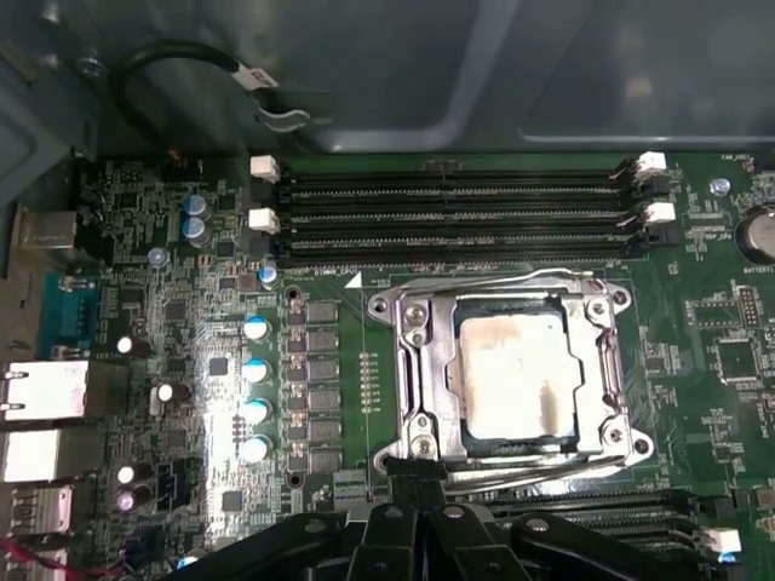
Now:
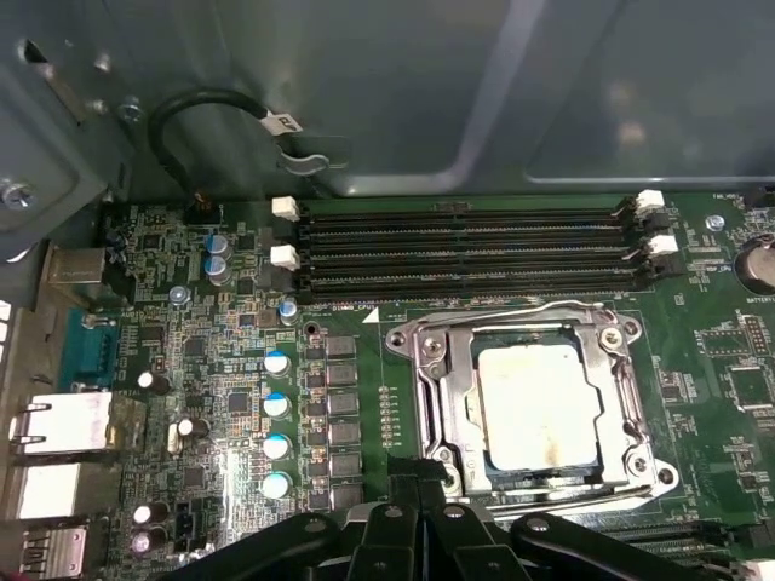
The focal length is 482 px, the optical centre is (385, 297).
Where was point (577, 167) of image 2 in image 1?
[576, 126]
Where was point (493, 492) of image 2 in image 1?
[468, 458]
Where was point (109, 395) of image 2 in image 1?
[86, 363]
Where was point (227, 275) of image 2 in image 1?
[206, 237]
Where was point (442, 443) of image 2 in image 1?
[420, 411]
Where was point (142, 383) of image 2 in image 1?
[121, 348]
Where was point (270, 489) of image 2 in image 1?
[251, 451]
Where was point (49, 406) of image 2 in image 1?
[26, 374]
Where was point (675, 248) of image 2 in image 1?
[672, 217]
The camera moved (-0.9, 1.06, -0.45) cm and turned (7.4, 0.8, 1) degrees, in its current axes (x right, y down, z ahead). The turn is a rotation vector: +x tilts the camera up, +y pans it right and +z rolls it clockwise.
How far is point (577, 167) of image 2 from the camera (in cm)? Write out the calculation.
In image 1: (576, 126)
Lens distortion: small
Corrected for the turn = (576, 126) rotated by (-7.4, -0.8, -1) degrees = (559, 191)
Shift in y = 191 − 167 = 24 px
Pixels from centre = 191 − 297 = -106 px
Depth = (focal length × move down − pixels from centre × move ahead) ÷ shift = (482 × 1.06 − (-106) × (-0.45)) ÷ 24 = (510.92 − 47.7) ÷ 24 = 463.22 ÷ 24 = 19.3 cm
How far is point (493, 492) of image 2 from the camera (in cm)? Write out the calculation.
In image 1: (468, 458)
Lens distortion: small
Corrected for the turn = (468, 458) rotated by (-7.4, -0.8, -1) degrees = (469, 529)
Shift in y = 529 − 492 = 37 px
Pixels from centre = 529 − 297 = 232 px
Depth = (focal length × move down − pixels from centre × move ahead) ÷ shift = (482 × 1.06 − 232 × (-0.45)) ÷ 37 = (510.92 − (-104.4)) ÷ 37 = 615.32 ÷ 37 = 16.6 cm
